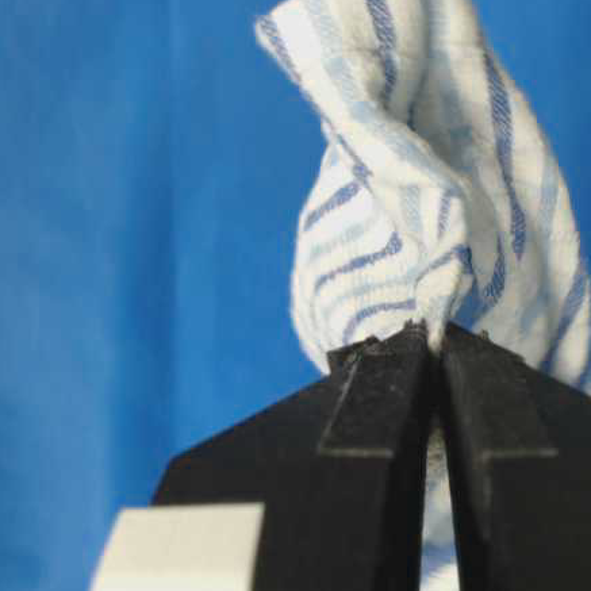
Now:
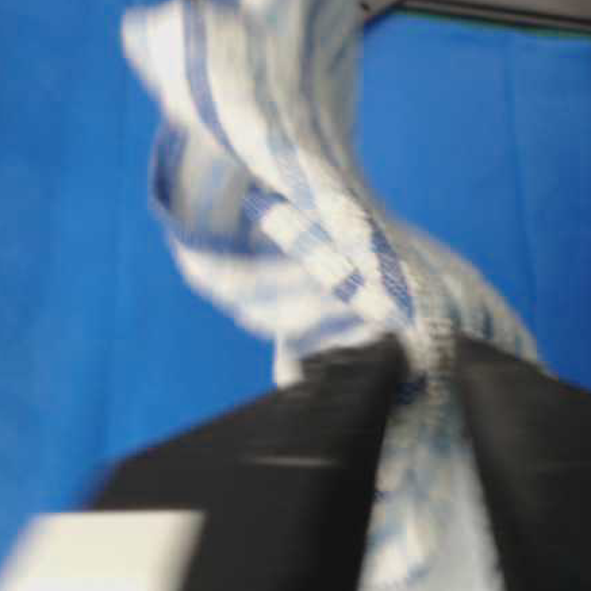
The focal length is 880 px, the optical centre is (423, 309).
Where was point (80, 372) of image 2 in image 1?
[129, 172]
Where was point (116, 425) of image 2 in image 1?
[178, 237]
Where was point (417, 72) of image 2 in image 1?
out of view
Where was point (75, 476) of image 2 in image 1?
[131, 301]
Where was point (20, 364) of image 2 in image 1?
[55, 164]
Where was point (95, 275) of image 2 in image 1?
[138, 47]
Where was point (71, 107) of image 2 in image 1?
out of view
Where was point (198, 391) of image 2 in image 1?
[276, 193]
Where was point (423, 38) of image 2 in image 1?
out of view
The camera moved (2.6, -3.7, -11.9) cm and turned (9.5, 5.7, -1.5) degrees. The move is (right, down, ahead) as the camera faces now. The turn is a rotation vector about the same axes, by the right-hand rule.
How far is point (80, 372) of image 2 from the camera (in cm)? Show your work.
In image 1: (129, 172)
Lens distortion: small
With the camera's turn undone = (129, 172) rotated by (-9.5, -5.7, 1.5) degrees = (34, 308)
Parallax in y = 308 − 372 = -64 px
Pixels from centre = 308 − 309 = -1 px
Depth = (focal length × move down − pixels from centre × move ahead) / parallax = (880 × (-3.7) − (-1) × (-11.9)) / (-64) = (-3256 − 11.9) / (-64) = -3267.9 / (-64) = 51.1 cm
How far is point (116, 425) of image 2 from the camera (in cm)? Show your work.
In image 1: (178, 237)
Lens distortion: small
With the camera's turn undone = (178, 237) rotated by (-9.5, -5.7, 1.5) degrees = (81, 376)
Parallax in y = 376 − 425 = -49 px
Pixels from centre = 376 − 309 = 67 px
Depth = (focal length × move down − pixels from centre × move ahead) / parallax = (880 × (-3.7) − 67 × (-11.9)) / (-49) = (-3256 − (-797.3)) / (-49) = -2458.7 / (-49) = 50.2 cm
